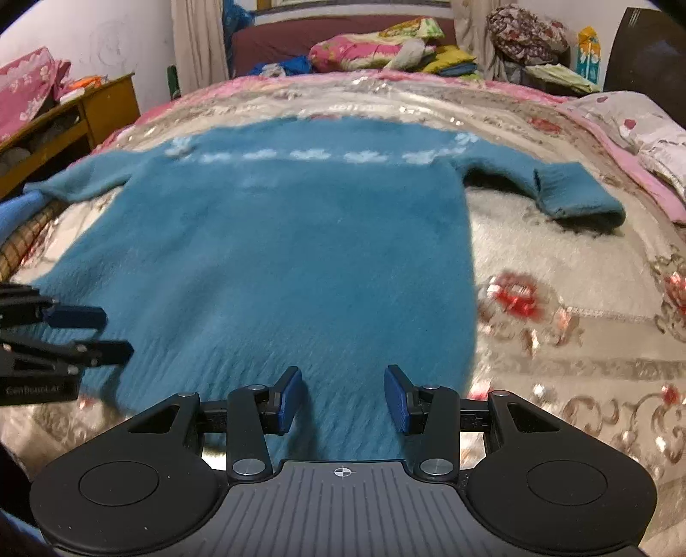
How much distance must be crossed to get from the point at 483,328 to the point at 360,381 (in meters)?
0.100

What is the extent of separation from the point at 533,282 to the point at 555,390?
0.102 meters

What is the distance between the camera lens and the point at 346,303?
0.711 ft

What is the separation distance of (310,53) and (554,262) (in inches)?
83.94

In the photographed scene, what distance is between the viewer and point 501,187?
0.341 m

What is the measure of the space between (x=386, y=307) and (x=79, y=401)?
252mm

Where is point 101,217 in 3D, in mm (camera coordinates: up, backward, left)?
(91, -287, 285)

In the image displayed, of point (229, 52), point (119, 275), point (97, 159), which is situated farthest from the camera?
point (229, 52)

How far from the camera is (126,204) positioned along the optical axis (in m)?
0.305

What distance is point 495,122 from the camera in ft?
1.929

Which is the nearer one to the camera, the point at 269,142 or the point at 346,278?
the point at 346,278

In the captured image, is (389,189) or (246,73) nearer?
(389,189)

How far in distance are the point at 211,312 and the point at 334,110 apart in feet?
1.862

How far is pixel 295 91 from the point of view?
0.793m

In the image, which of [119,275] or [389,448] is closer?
[389,448]

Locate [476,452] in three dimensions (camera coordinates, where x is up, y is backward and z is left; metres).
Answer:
(-0.086, -0.148, -0.072)

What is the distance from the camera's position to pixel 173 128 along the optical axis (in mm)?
662

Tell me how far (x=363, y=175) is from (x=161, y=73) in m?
2.904

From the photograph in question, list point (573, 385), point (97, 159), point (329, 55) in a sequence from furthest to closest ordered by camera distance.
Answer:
point (329, 55) > point (97, 159) > point (573, 385)

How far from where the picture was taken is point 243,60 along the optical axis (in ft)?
6.605

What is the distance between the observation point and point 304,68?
170.9 cm

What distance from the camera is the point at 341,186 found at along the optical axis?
1.026 ft

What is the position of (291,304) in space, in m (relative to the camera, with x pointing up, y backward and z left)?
(-0.007, -0.217, 0.036)
